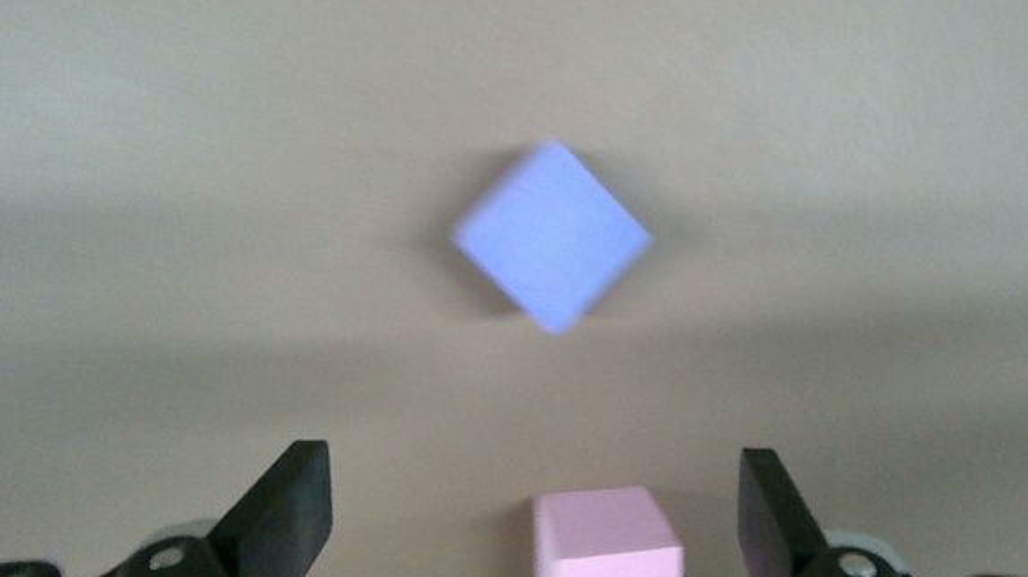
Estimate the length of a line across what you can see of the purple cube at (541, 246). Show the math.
True size ≈ 6.2 cm
Opposite edges: (500, 288), (603, 185)
Apparent size = √((603 − 500)² + (288 − 185)²) = 146 px
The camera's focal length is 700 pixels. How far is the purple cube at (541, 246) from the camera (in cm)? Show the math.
Distance = focal length × true size / apparent size = 700 × 6.2 / 146 = 29.7 cm
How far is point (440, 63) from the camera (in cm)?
34.1
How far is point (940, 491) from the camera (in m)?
0.410
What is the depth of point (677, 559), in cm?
32.1
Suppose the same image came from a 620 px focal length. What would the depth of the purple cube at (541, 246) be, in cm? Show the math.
Distance = focal length × true size / apparent size = 620 × 6.2 / 146 = 26.3 cm
